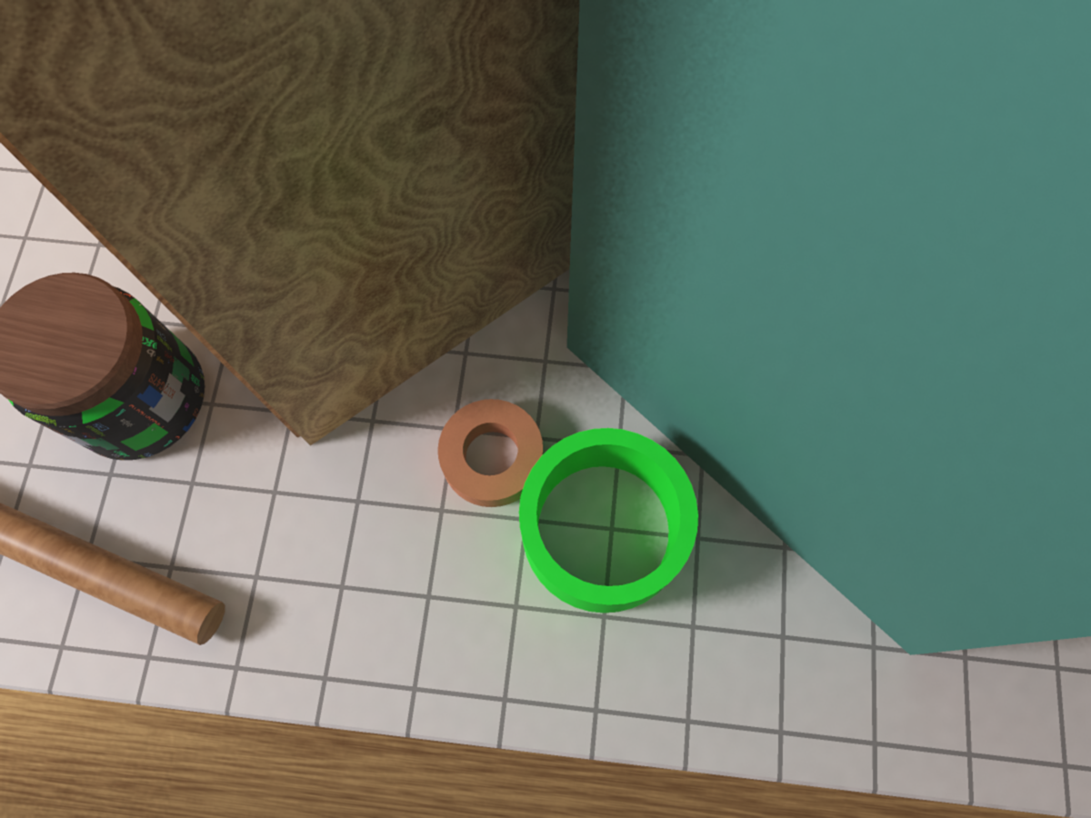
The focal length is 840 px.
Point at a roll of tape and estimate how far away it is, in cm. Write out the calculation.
Position in the image: (635, 463)
Edge pixels: (541, 583), (670, 454)
Size in the image = √((670 - 541)² + (583 - 454)²) = 182 px
True size ≈ 9.7 cm
Distance = focal length × true size / size in the image = 840 × 9.7 / 182 = 44.8 cm
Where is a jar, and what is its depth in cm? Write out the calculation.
Position in the image: (97, 367)
Edge pixels: (61, 434), (132, 297)
Size in the image = √((132 - 61)² + (434 - 297)²) = 154 px
True size ≈ 8.0 cm
Distance = focal length × true size / size in the image = 840 × 8.0 / 154 = 43.6 cm
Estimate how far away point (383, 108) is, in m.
0.312
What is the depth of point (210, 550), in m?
0.490
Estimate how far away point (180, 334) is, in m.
0.534
